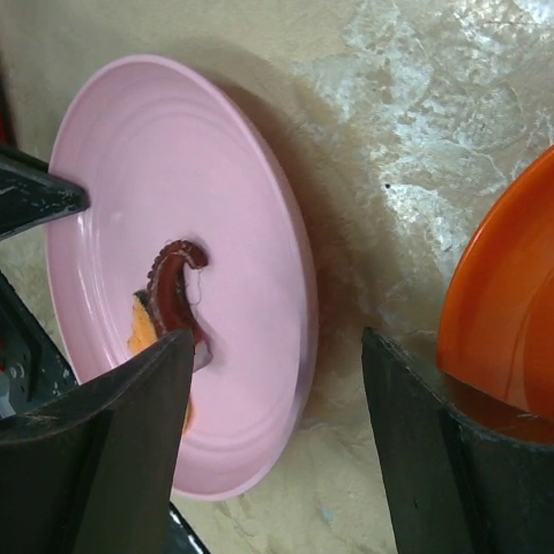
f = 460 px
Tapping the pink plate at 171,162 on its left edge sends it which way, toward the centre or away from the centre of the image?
Toward the centre
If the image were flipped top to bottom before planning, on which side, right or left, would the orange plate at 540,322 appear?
Right
